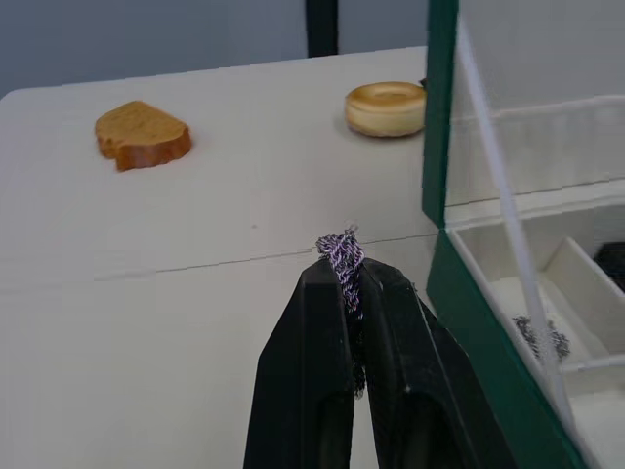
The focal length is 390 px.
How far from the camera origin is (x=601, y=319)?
8.43 inches

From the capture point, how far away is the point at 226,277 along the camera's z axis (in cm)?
28.2

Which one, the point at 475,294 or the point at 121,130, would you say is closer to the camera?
the point at 475,294

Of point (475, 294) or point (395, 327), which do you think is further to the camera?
point (475, 294)

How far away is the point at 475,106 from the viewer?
0.683 feet

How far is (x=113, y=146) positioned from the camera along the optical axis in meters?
0.393

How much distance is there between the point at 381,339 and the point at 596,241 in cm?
24.2

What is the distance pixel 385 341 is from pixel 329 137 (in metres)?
0.377

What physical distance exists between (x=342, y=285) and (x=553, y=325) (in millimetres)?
196

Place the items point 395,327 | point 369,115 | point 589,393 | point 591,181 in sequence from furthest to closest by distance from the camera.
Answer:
1. point 369,115
2. point 591,181
3. point 589,393
4. point 395,327

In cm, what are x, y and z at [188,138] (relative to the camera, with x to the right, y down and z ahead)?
(-13.5, -10.3, 41.6)

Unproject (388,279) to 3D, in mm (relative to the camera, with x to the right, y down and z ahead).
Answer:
(16, 10, 80)

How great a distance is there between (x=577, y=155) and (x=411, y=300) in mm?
222

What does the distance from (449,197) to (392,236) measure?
0.075m

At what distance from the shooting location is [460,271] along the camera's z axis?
0.662 feet

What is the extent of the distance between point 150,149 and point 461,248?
31.8 centimetres

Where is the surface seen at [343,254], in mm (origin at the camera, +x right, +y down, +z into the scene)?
(7, 5, 95)

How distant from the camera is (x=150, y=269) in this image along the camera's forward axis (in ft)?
0.961

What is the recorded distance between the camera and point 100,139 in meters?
0.401

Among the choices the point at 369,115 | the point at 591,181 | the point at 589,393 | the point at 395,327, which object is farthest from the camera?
the point at 369,115

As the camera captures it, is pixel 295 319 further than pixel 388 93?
No

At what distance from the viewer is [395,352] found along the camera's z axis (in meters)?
0.064

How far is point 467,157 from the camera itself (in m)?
0.220
